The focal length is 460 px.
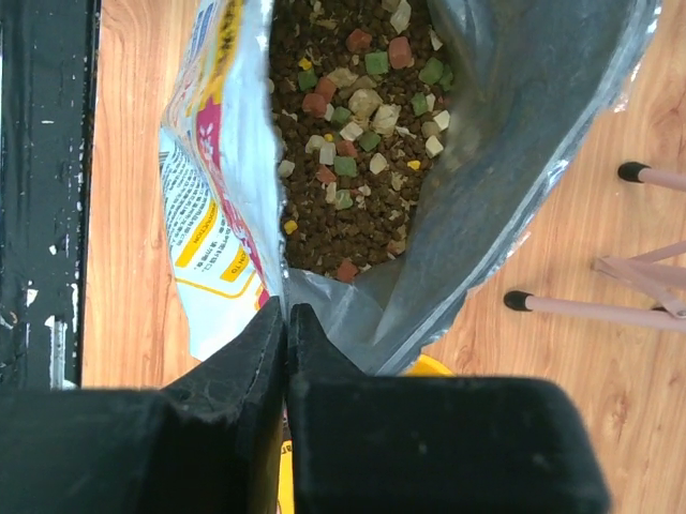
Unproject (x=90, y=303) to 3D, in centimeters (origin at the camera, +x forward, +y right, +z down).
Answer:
(38.0, -21.8, 4.0)

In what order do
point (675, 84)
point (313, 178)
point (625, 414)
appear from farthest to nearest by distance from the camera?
point (625, 414) > point (675, 84) > point (313, 178)

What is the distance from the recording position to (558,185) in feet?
1.539

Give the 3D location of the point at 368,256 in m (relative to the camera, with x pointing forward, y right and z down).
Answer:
(0.310, 0.016, 0.000)

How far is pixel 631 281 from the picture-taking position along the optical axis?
404mm

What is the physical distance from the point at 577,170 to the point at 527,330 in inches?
6.55

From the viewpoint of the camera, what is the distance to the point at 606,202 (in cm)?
48.4

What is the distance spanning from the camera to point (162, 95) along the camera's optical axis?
0.372m

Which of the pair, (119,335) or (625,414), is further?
(625,414)

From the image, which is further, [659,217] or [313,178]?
[659,217]

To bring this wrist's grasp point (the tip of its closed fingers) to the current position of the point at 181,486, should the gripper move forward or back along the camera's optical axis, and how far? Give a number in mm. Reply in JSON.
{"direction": "back", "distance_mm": 105}

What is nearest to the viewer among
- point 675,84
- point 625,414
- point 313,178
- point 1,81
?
point 313,178

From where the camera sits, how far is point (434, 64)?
30.3 cm

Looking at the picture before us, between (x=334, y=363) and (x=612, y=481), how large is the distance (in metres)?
0.581

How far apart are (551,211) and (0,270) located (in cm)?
50.5

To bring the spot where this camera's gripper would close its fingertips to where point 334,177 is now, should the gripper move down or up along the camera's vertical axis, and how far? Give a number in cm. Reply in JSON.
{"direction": "up", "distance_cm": 7.0}

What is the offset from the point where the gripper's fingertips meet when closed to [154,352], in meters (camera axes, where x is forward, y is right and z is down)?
(0.250, -0.150, 0.069)

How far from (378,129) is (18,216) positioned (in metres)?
0.299

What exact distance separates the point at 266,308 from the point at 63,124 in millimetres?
326

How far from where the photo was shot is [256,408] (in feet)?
0.233

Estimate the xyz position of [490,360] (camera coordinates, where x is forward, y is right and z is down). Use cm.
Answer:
(47.8, 14.8, 10.5)

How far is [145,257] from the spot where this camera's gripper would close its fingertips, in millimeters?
283

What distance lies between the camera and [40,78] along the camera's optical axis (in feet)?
1.137

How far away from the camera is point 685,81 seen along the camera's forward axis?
485mm

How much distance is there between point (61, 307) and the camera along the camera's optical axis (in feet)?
1.229

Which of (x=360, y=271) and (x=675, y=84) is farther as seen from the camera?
(x=675, y=84)

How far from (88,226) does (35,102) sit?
4.19 inches
